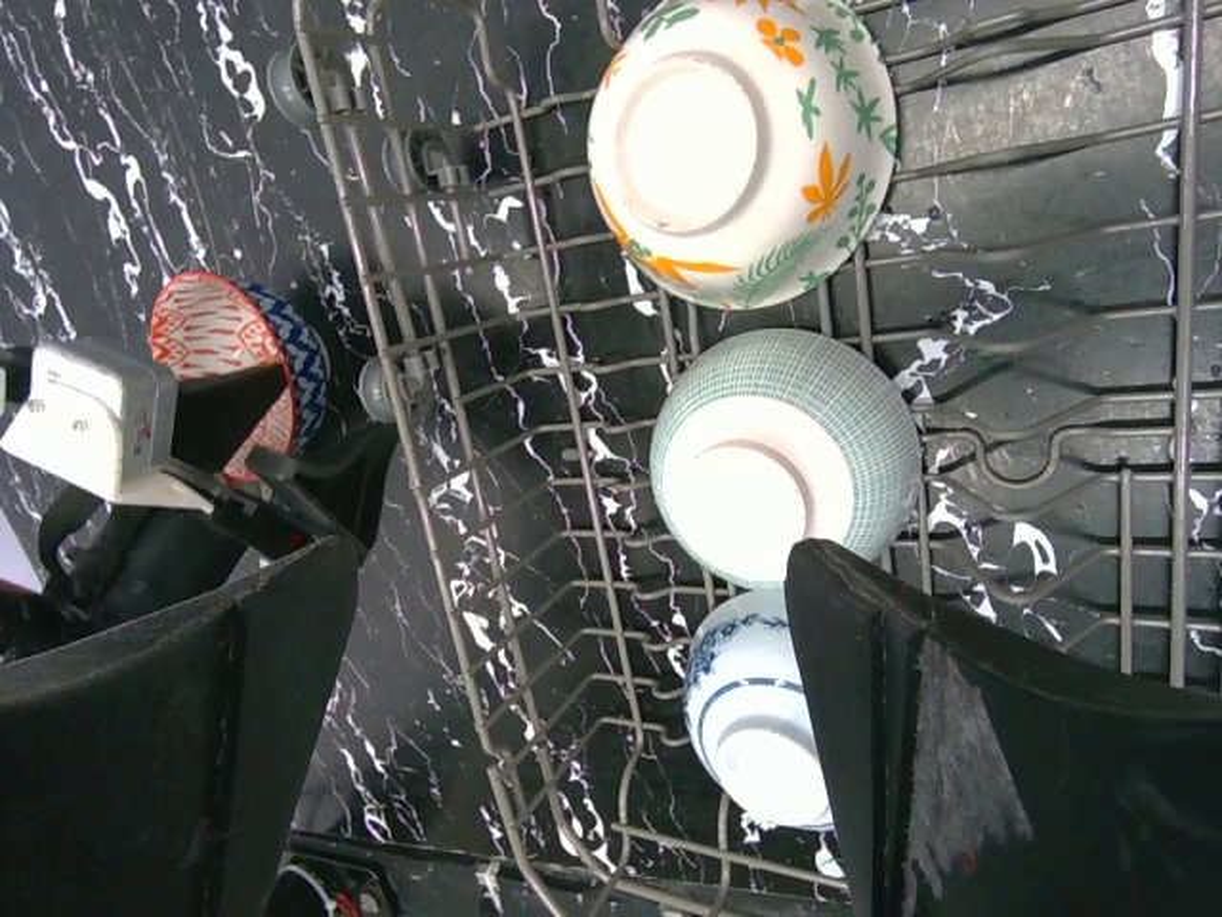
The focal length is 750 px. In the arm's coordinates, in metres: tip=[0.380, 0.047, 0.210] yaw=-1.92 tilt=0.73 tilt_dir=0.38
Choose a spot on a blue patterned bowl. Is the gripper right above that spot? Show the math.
Blue patterned bowl: at (745, 702)
Spot straight below the gripper: (792, 389)
Gap right in the image ≈ -0.003 m
Gap up in the image ≈ -0.131 m
Image right, in the arm's axes = (cos(yaw), sin(yaw)) = (cos(-1.92), sin(-1.92)) = (-0.342, -0.940)
Image up, in the arm's axes = (-sin(yaw), cos(yaw)) = (0.940, -0.342)
Move = gap right × image right + gap up × image up = -0.003 × (-0.342, -0.940) + (-0.131) × (0.940, -0.342) = (-0.122, 0.048) m
Goal = tip + move = (0.380, 0.047) + (-0.122, 0.048) = (0.258, 0.095) m
Distance to move = √((-0.122)² + 0.048²) = 0.131 m
Lined up (within 0.02 m)? 0.131 ≥ 0.02, so no
